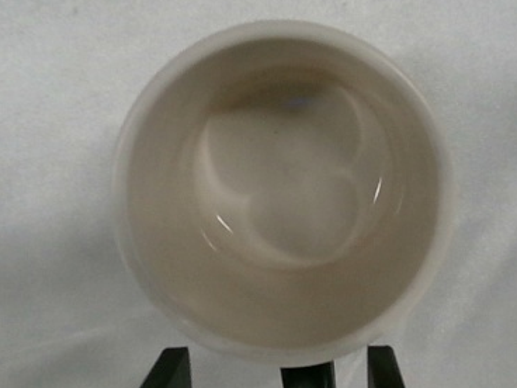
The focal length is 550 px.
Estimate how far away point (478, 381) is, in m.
0.237
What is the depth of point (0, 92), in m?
0.227
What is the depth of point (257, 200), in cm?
22.3
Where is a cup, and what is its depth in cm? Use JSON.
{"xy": [285, 201], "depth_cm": 22.2}
